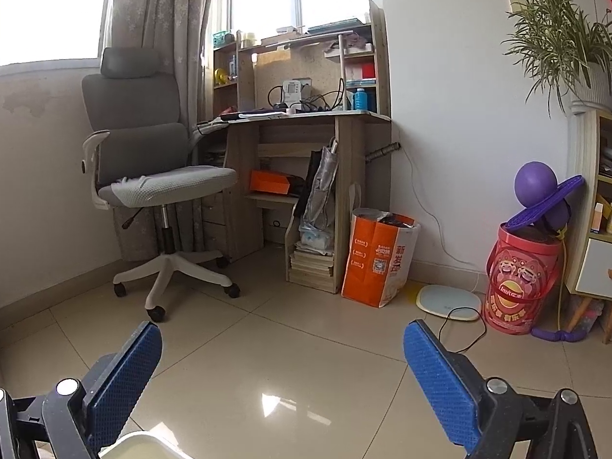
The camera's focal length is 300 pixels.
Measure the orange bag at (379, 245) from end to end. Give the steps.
True size ≈ 37.6 cm
Edges: (366, 304), (388, 212)
Size in the image = √((388 - 366)² + (304 - 212)²) = 95 px
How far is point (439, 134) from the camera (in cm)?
102.3
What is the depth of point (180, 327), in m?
0.98
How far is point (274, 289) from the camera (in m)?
1.25
